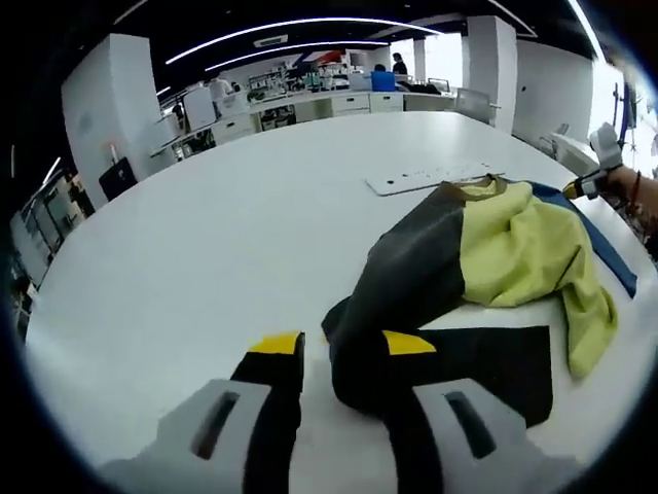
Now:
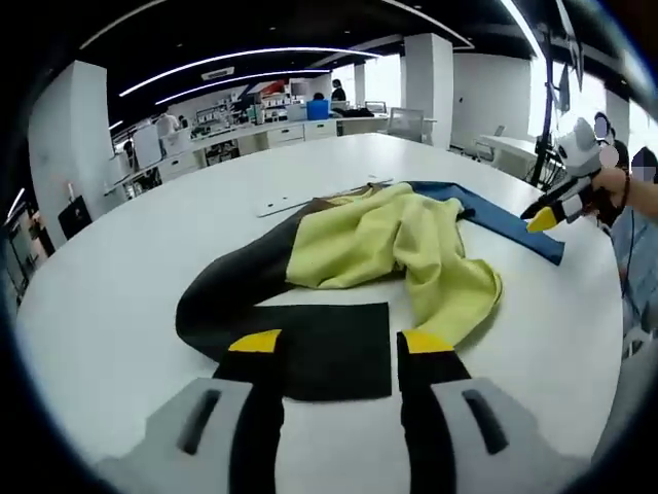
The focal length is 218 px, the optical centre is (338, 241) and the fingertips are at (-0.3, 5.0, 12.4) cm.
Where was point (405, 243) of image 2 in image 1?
[579, 268]
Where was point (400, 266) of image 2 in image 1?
[558, 286]
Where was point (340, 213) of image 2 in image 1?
[493, 213]
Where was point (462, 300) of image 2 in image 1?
[593, 327]
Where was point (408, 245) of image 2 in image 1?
[579, 269]
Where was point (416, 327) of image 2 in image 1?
[569, 356]
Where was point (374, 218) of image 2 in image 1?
[527, 226]
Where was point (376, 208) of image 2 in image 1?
[521, 212]
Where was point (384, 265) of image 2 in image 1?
[547, 284]
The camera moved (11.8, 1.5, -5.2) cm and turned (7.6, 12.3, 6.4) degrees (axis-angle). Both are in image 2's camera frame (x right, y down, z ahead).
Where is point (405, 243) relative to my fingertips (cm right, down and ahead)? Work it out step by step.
In image 1: (579, 268)
Lens distortion: too large to triangulate
Depth ~ 17.7 cm
Right of the camera ~ 5.6 cm
Down from the camera ~ 0.2 cm
Offset = (right, down, depth) - fingertips = (5.6, 0.2, 17.7) - (-0.3, 5.0, 12.4) = (5.9, -4.8, 5.3) cm
Between the fingers? no
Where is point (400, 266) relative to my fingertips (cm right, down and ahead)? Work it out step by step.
In image 1: (558, 286)
Lens distortion: too large to triangulate
Depth ~ 20.3 cm
Right of the camera ~ 6.0 cm
Down from the camera ~ 2.4 cm
Offset = (right, down, depth) - fingertips = (6.0, 2.4, 20.3) - (-0.3, 5.0, 12.4) = (6.3, -2.6, 7.9) cm
Between the fingers? no
